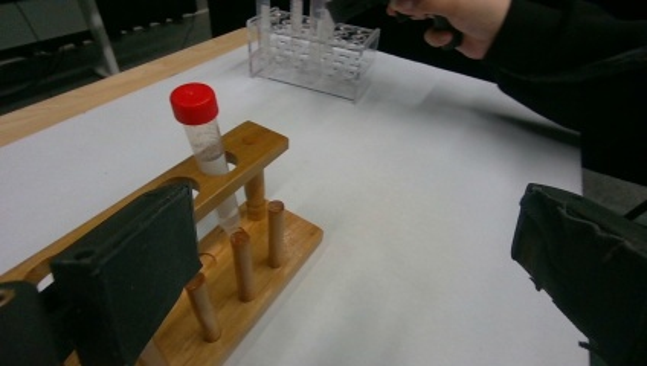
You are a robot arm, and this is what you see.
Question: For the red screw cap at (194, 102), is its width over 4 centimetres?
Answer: No

